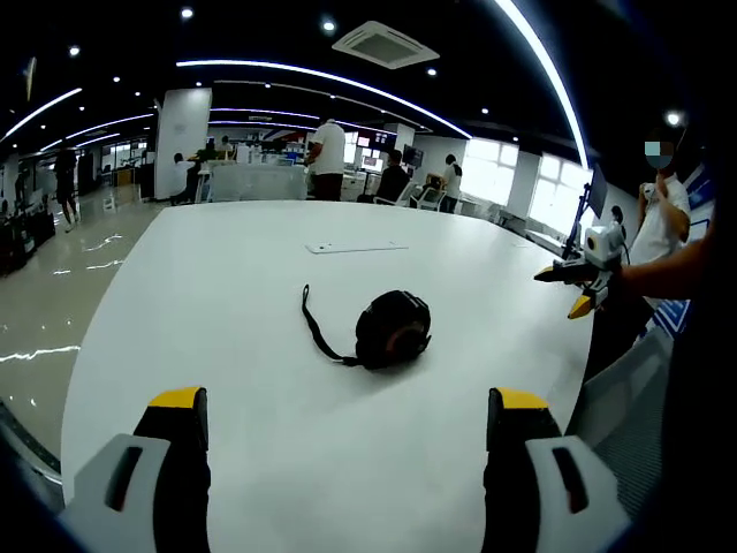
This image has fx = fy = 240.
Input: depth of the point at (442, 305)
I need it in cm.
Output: about 43.7cm
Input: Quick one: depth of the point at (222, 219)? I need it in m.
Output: about 0.680m
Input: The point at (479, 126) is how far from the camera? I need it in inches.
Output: about 180.2in
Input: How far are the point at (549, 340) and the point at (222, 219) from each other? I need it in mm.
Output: about 943mm
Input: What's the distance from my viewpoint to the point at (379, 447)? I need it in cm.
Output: about 18.4cm
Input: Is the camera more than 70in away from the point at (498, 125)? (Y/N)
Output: Y
